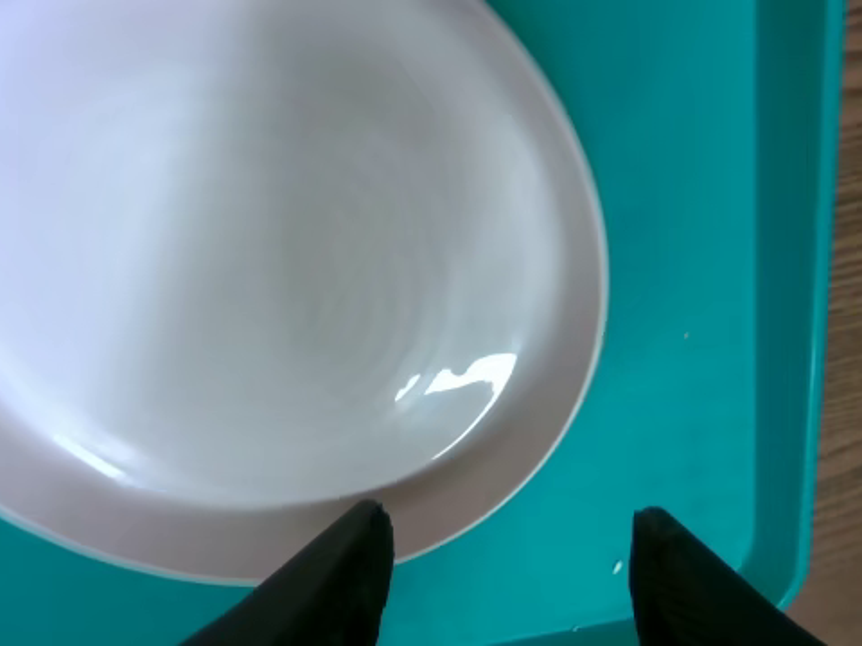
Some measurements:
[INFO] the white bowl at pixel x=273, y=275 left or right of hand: Left.
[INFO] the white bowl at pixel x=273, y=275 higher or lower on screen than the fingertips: Higher.
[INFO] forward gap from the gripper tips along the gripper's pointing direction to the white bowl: 7.5 cm.
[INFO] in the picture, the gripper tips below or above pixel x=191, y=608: Above.
